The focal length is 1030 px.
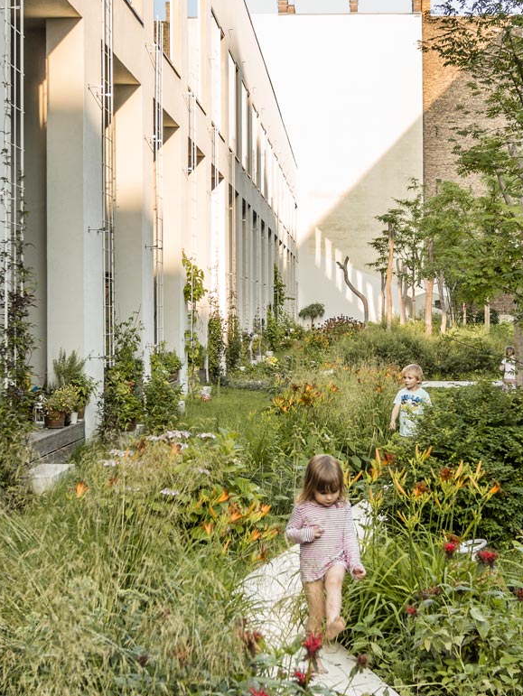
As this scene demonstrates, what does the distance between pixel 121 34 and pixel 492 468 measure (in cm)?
778

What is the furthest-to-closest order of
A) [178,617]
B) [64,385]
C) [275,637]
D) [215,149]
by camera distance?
[215,149]
[64,385]
[275,637]
[178,617]

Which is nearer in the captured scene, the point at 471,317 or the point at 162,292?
the point at 162,292

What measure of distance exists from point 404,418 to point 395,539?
3.42 m

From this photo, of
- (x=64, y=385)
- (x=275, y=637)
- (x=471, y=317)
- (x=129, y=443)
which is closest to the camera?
(x=275, y=637)

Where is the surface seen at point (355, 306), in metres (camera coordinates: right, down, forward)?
(4.67, -2.08, 50.96)

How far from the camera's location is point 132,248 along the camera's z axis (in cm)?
1360

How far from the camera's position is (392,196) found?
49038 millimetres

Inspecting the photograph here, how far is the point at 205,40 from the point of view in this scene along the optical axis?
2118 centimetres

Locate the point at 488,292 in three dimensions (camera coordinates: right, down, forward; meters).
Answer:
(2.88, -0.71, 13.01)

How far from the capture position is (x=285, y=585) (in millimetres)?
5760

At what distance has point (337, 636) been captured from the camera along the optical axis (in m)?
5.36

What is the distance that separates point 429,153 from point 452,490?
4757 centimetres

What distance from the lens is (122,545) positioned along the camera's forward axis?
14.8 ft

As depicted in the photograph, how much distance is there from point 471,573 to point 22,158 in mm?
5418

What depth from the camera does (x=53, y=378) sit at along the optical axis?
10933 mm

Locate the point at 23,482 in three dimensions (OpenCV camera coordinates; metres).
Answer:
(-1.49, 0.84, 6.45)

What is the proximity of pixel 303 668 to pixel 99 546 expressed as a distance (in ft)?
3.36

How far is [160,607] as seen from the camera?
345cm

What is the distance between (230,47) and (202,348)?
31.8ft

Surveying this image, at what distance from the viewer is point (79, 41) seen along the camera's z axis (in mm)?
10875

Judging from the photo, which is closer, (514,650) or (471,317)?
(514,650)

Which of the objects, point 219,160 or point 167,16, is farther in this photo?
point 219,160
